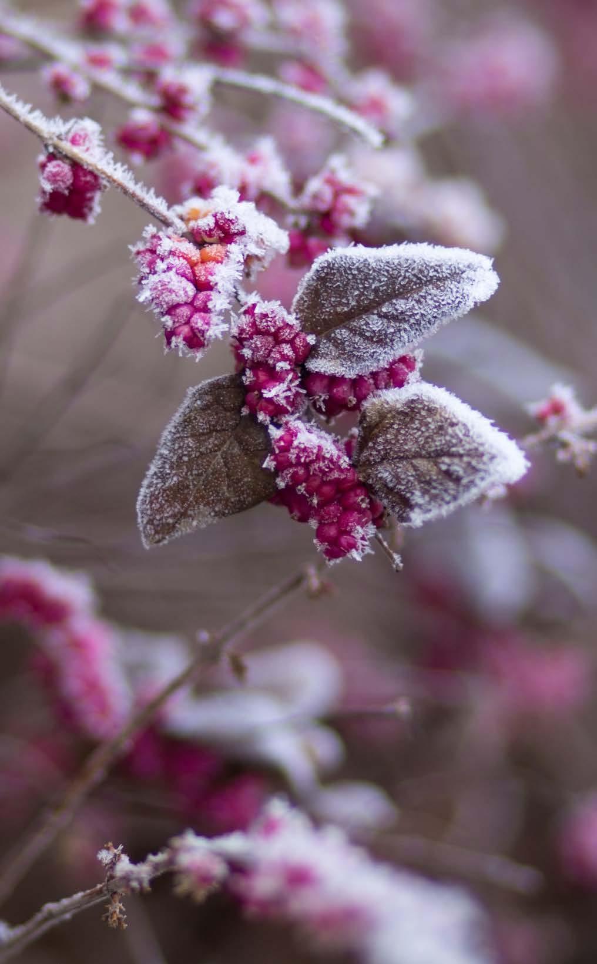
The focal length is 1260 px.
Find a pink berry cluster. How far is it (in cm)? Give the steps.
Position in the image: (203, 265)
Edge pixels: (166, 344), (247, 201)
Size in pixels = sqrt((247 - 166)^2 + (344 - 201)^2) = 164 px
Physical size: about 2.2 cm
Depth = focal length * physical size / size in pixels = 1260 * 2.2 / 164 = 16.9 cm
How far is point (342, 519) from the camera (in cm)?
16.9
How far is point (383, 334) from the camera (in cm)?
17.2
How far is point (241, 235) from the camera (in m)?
0.172
